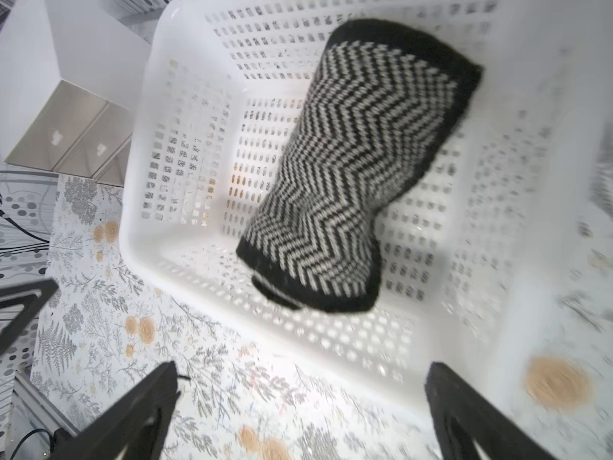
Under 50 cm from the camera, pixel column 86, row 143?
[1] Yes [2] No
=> 1
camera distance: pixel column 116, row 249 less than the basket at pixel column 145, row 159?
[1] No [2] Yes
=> 1
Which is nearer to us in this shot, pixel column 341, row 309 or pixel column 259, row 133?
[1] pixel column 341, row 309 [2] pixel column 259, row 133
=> 1
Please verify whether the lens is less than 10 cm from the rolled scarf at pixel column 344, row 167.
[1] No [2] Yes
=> 1
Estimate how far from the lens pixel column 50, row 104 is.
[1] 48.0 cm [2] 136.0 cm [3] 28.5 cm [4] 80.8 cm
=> 3
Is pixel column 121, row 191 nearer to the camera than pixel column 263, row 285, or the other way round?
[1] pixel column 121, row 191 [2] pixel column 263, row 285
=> 2
